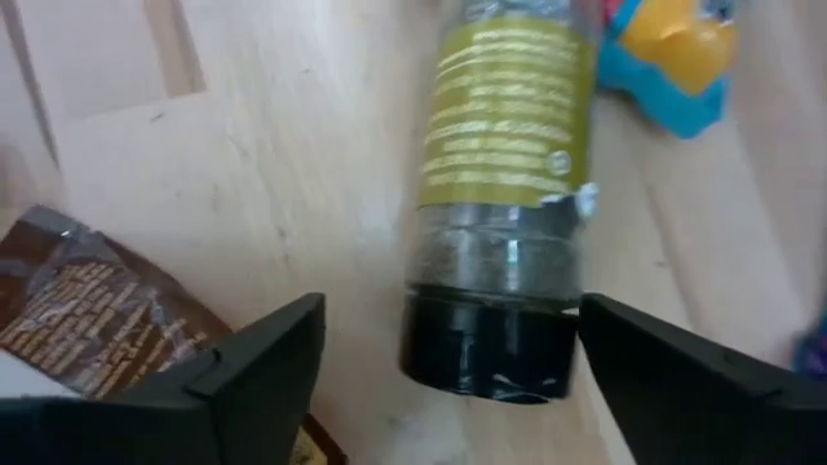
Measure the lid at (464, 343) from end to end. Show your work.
Actual size ≈ 4.0 cm
Edges: (403, 336), (572, 356)
Size in the image = √((572 − 403)² + (356 − 336)²) = 170 px
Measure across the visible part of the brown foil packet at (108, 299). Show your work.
Actual size ≈ 3.5 cm
Edges: (61, 383), (135, 255)
Size in the image = √((135 − 61)² + (383 − 255)²) = 148 px
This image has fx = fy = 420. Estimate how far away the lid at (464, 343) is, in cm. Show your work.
Depth = focal length × actual size ÷ size in the image = 420 × 4.0 ÷ 170 = 9.9 cm
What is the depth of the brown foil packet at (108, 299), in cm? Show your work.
Depth = focal length × actual size ÷ size in the image = 420 × 3.5 ÷ 148 = 9.9 cm
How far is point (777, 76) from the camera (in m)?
0.161
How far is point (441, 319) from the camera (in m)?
0.096
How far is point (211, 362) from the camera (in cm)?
6.8
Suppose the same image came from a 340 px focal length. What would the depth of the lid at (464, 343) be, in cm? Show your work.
Depth = focal length × actual size ÷ size in the image = 340 × 4.0 ÷ 170 = 8.0 cm
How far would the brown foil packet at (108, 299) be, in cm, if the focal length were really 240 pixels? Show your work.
Depth = focal length × actual size ÷ size in the image = 240 × 3.5 ÷ 148 = 5.7 cm
